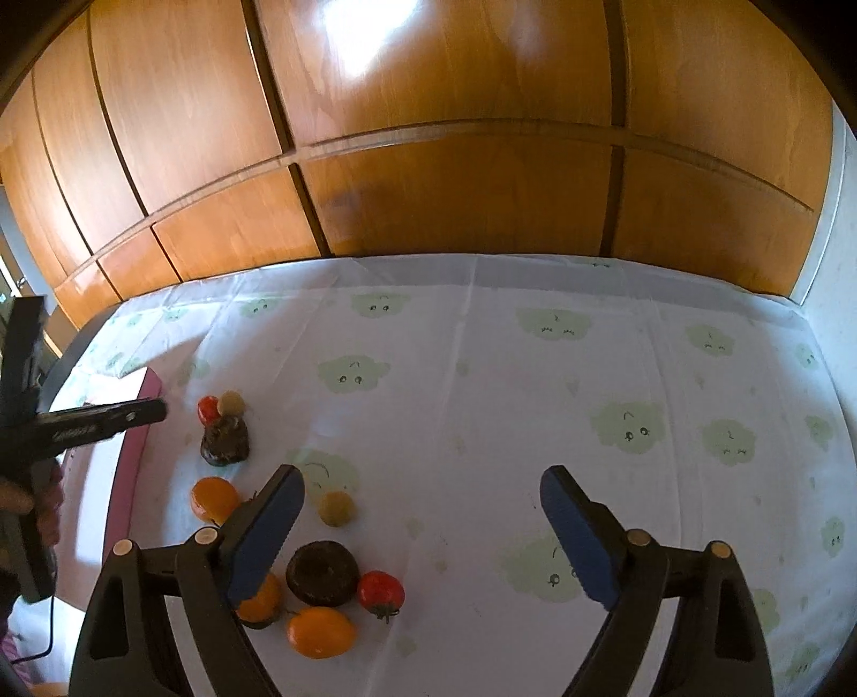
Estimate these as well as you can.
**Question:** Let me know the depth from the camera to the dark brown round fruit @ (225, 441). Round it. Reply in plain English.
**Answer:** The distance from the camera to the dark brown round fruit @ (225, 441) is 23 cm.

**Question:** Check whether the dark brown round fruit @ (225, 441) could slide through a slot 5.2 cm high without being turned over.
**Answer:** yep

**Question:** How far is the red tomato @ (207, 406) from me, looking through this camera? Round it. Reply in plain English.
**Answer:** The scene depth at the red tomato @ (207, 406) is 26 cm.

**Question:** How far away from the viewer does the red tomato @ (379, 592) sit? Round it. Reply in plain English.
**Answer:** The image puts the red tomato @ (379, 592) at a depth of 15 cm.

